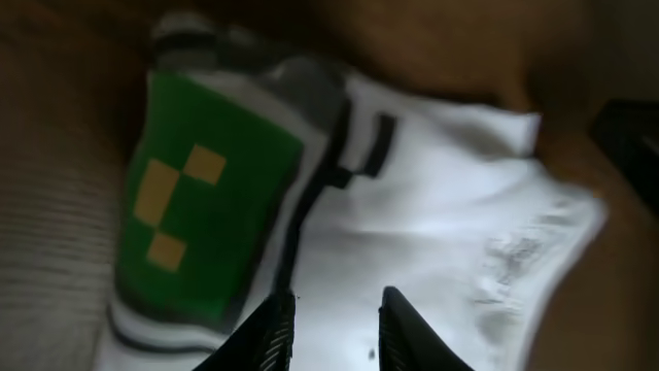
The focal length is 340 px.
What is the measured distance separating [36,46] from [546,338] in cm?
34.1

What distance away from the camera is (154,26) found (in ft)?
0.386

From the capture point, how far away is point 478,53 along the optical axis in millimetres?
183

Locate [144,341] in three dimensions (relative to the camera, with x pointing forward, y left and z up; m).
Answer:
(0.121, 0.068, -0.056)

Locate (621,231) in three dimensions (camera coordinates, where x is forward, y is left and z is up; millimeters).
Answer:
(281, -246, -38)

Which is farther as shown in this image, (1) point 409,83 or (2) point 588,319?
(2) point 588,319

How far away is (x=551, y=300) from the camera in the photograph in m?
0.251

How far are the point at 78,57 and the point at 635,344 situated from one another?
1.580 feet

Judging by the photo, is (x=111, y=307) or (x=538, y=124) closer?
(x=111, y=307)

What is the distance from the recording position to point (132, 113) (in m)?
0.119

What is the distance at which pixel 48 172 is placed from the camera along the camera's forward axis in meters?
0.111

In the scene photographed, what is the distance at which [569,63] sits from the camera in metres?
0.219

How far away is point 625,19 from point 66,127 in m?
0.341

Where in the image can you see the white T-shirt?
(452,216)

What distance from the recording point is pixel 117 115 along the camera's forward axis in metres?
0.117

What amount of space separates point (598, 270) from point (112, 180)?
0.346m

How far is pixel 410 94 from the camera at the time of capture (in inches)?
6.63

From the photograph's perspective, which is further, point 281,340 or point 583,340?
point 583,340
